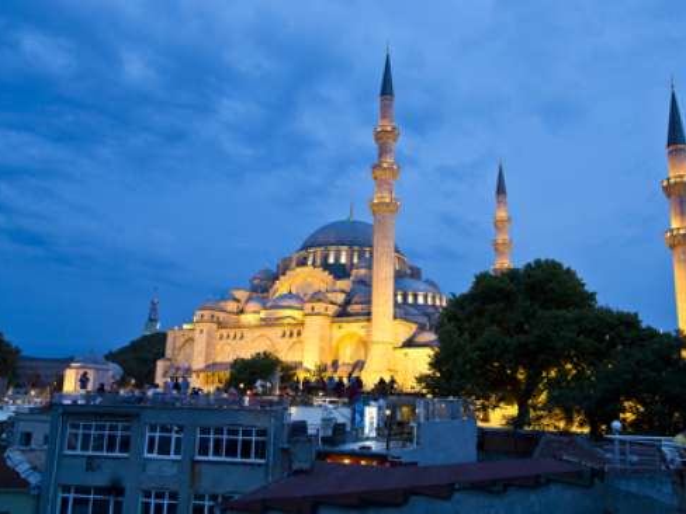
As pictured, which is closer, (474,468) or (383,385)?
(474,468)

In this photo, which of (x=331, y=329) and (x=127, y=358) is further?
(x=127, y=358)

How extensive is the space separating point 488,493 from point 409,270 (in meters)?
64.3

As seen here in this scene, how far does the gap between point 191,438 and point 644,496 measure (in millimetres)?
9494

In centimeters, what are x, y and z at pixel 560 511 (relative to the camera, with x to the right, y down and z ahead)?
(315, 370, 970)

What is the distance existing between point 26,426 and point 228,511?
13829mm

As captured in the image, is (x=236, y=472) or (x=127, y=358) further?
(x=127, y=358)

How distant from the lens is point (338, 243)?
70.9 metres

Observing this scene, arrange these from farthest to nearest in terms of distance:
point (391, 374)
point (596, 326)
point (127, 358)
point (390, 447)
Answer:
point (127, 358), point (391, 374), point (596, 326), point (390, 447)

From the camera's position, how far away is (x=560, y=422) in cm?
2283

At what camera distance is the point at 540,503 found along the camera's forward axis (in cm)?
963

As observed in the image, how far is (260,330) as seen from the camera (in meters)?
58.5

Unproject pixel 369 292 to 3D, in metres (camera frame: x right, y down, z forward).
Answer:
(2.30, 3.17, 59.34)

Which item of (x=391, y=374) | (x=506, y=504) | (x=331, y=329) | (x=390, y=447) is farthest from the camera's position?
(x=331, y=329)

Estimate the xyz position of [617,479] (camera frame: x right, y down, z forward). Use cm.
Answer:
(401, 325, 973)

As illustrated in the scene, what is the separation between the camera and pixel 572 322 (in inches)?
977

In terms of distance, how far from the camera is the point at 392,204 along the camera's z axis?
45058 millimetres

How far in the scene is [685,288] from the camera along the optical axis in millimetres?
34240

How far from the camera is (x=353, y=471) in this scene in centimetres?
1118

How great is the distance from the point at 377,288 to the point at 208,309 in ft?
71.1

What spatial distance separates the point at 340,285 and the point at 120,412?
47.0 meters

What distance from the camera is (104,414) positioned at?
52.5ft

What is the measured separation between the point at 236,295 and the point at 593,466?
5977 centimetres
